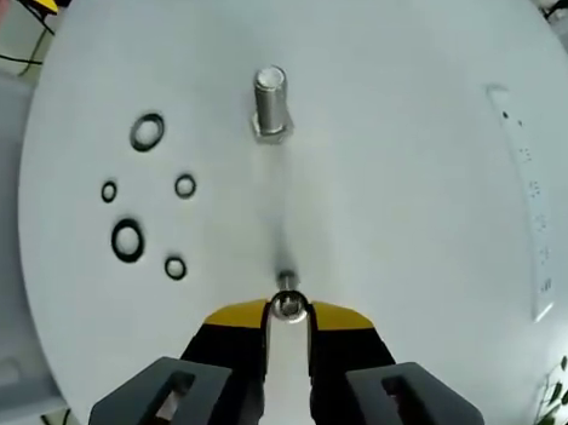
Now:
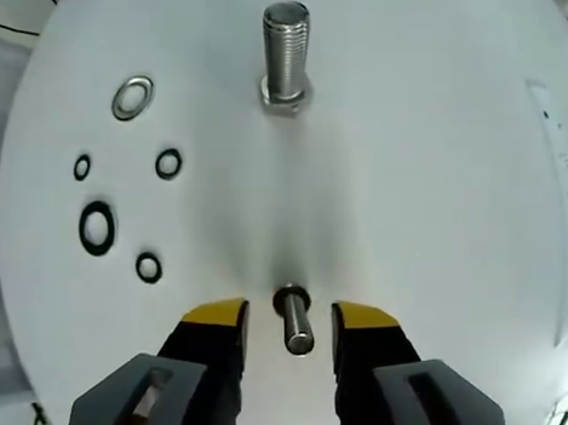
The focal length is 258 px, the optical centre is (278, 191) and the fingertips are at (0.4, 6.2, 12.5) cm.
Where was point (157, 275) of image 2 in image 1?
[183, 273]
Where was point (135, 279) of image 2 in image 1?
[164, 278]
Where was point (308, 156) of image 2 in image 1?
[293, 176]
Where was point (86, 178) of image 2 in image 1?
[114, 200]
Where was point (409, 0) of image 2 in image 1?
[378, 24]
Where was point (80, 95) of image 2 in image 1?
[97, 128]
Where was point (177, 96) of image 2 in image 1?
[186, 129]
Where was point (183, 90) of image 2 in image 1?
[190, 123]
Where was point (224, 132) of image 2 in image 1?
[227, 160]
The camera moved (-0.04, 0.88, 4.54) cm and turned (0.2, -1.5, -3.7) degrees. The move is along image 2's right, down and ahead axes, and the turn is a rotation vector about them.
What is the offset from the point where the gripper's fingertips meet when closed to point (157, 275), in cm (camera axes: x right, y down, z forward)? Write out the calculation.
In image 1: (183, 273)
Lens distortion: too large to triangulate
Depth: about 13.1 cm
Right of the camera: about -7.0 cm
Down from the camera: about 4.8 cm
From the fingertips = (right, down, depth) - fingertips = (-7.0, 4.8, 13.1) - (0.4, 6.2, 12.5) = (-7.4, -1.4, 0.6) cm
Is that point where the fingertips would close? no
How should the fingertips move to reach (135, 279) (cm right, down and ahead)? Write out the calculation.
In image 1: (164, 278)
Lens distortion: too large to triangulate
Depth: about 13.0 cm
Right of the camera: about -8.6 cm
Down from the camera: about 5.2 cm
From the fingertips = (right, down, depth) - fingertips = (-8.6, 5.2, 13.0) - (0.4, 6.2, 12.5) = (-9.0, -1.0, 0.5) cm
Is that point where the fingertips would close? no
